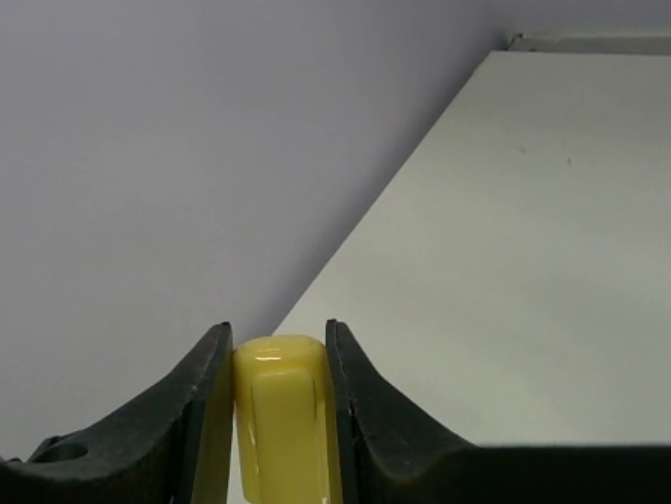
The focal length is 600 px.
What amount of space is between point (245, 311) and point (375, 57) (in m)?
0.302

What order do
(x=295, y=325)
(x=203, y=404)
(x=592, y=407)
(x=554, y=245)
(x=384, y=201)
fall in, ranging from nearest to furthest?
(x=203, y=404) → (x=592, y=407) → (x=554, y=245) → (x=295, y=325) → (x=384, y=201)

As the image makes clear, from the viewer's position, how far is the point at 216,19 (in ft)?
1.747

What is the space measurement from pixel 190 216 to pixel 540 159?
0.335m

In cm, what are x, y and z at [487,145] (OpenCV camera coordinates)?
(15.6, -11.0, 63.2)

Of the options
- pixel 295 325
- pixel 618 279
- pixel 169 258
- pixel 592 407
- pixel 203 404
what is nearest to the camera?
pixel 203 404

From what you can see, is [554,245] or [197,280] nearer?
[554,245]

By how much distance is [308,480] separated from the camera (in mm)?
150

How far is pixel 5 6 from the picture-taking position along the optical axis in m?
0.432

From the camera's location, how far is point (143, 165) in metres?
0.525

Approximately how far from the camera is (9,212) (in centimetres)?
46.9

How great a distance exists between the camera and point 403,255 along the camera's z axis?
59.9 centimetres

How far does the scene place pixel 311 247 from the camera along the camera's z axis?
25.82 inches

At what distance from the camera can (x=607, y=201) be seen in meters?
0.509

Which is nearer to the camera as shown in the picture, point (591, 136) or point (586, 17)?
point (591, 136)

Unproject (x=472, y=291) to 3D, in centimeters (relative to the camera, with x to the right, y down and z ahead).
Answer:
(11.8, 3.4, 52.8)

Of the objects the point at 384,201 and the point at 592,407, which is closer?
the point at 592,407

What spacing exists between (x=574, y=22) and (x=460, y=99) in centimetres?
14.3

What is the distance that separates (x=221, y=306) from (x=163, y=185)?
14.1 cm

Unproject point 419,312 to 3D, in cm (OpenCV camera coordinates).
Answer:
(7.4, 5.5, 54.5)

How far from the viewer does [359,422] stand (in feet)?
0.285

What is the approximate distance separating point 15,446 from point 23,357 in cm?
8.6

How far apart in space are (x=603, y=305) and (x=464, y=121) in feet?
0.970
